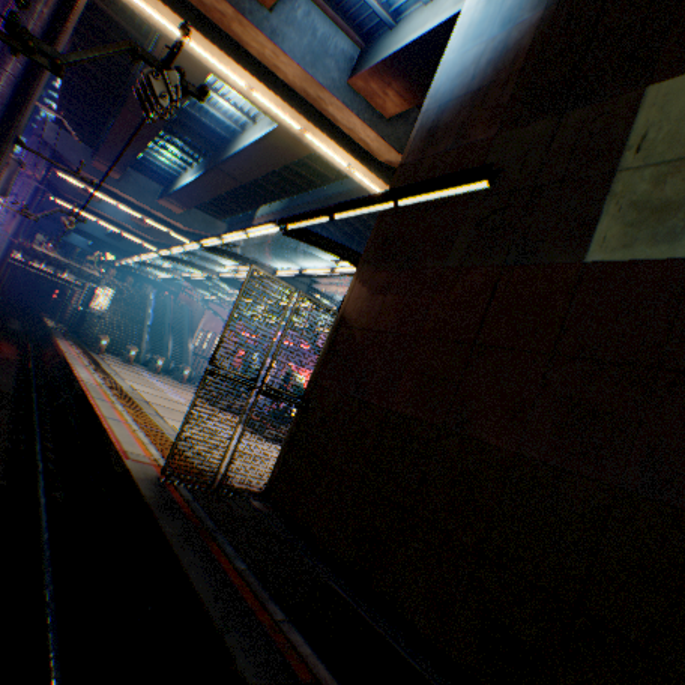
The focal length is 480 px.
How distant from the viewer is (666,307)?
19.0ft

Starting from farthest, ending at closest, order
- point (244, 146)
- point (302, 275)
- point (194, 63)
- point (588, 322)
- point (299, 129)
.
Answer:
1. point (244, 146)
2. point (194, 63)
3. point (299, 129)
4. point (302, 275)
5. point (588, 322)

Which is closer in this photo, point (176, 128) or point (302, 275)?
point (302, 275)

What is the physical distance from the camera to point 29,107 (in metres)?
14.7

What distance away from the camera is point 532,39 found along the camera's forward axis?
404 inches

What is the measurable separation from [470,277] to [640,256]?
118 inches

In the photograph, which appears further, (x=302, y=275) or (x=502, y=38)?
(x=302, y=275)

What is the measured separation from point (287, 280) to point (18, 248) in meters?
37.1

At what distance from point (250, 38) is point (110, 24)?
12.2 m

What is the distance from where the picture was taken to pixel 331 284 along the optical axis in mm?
49655

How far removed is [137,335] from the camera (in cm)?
4397

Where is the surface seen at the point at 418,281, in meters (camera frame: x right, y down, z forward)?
(1.61, -1.25, 10.05)

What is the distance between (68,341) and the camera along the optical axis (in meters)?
35.9

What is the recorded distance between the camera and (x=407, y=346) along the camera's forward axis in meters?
9.49

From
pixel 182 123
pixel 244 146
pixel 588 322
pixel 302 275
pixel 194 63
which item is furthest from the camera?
pixel 182 123

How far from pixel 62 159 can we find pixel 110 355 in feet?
58.1

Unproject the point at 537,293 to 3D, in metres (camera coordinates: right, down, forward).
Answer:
(3.09, -0.77, 7.49)

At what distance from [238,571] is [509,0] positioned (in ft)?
44.0

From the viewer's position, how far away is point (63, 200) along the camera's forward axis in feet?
181

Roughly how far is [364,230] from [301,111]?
16.8 meters

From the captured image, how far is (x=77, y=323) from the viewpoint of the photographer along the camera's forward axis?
47.2 m

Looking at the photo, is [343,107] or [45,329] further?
[45,329]

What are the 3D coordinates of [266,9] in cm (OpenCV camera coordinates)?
(-240, -1076, 1654)
